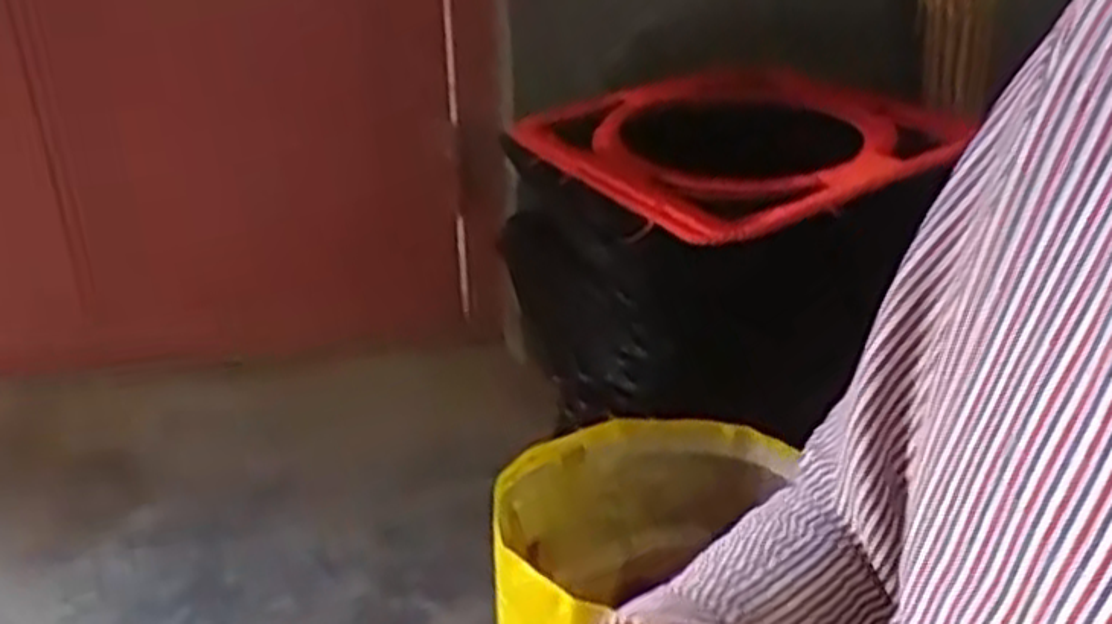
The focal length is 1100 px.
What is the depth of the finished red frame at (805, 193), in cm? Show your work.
Endpoints: (510, 136), (974, 124)
Actual size ≈ 42.6 cm
Size in pixels = sqrt((974 - 510)^2 + (136 - 124)^2) = 464 px
Depth = focal length * actual size / size in pixels = 1100 * 42.6 / 464 = 101.0 cm
